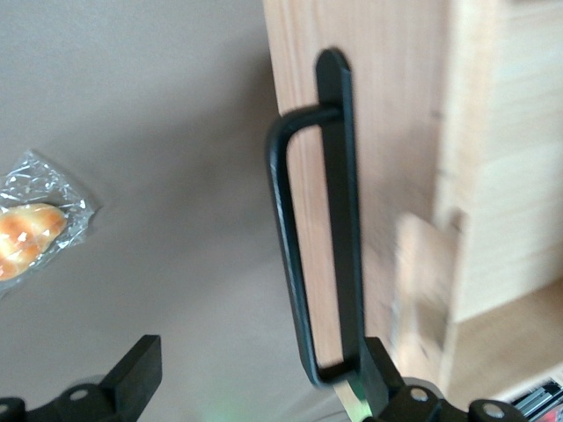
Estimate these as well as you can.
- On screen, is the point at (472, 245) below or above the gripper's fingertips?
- Above.
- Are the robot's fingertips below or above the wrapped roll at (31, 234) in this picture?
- Below.
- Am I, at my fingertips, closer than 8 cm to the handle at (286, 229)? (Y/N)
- Y.
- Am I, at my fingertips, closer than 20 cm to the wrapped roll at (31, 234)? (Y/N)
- N.
